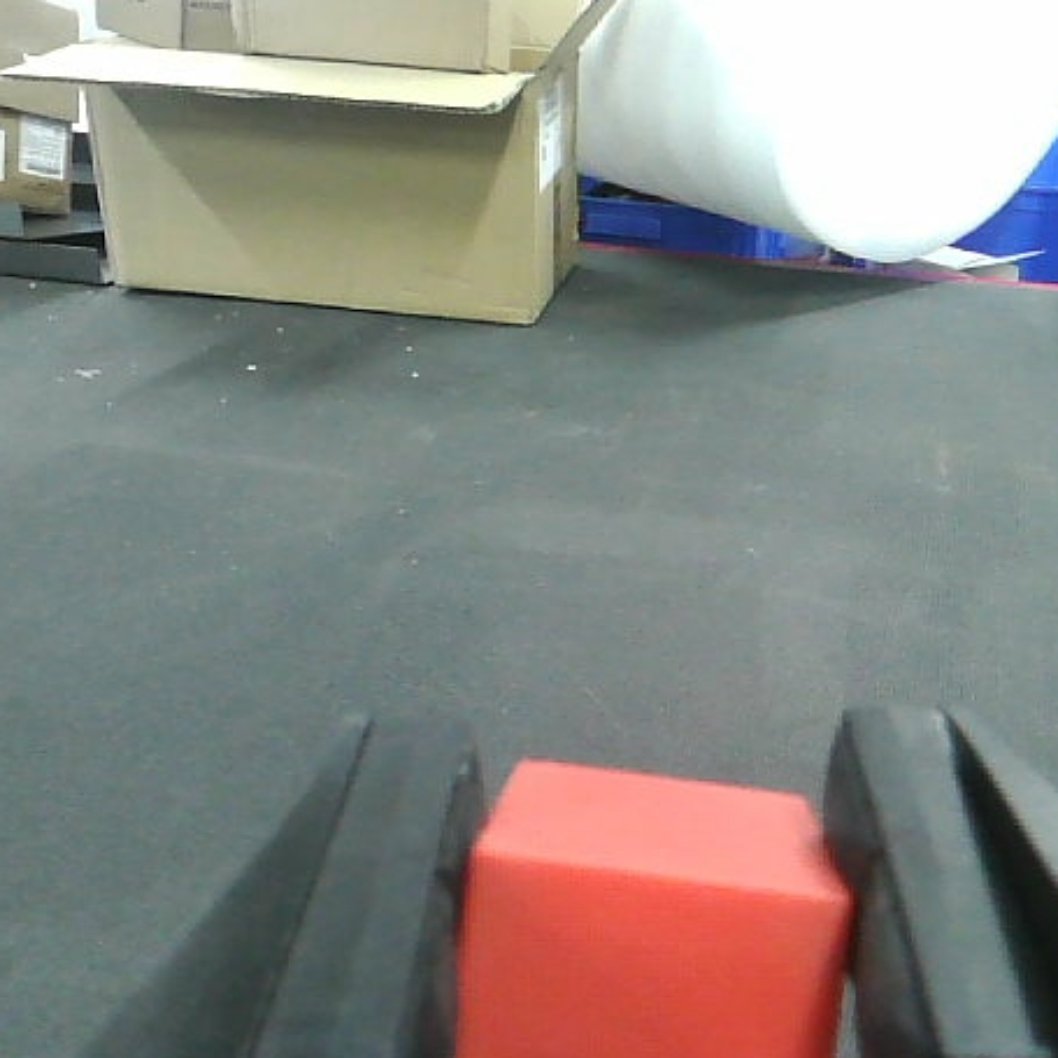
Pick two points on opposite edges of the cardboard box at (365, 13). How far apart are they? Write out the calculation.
Actual size ≈ 27.8 cm
Edge pixels: (233, 13), (510, 13)
Size in the image = 510 - 233 = 277 px
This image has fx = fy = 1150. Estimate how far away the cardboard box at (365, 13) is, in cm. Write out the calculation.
Depth = focal length · actual size / size in the image = 1150 · 27.8 / 277 = 115.4 cm
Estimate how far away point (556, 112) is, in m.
1.15
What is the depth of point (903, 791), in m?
0.09
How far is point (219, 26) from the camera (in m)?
1.19
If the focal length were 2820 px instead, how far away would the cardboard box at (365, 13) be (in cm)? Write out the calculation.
Depth = focal length · actual size / size in the image = 2820 · 27.8 / 277 = 283.0 cm
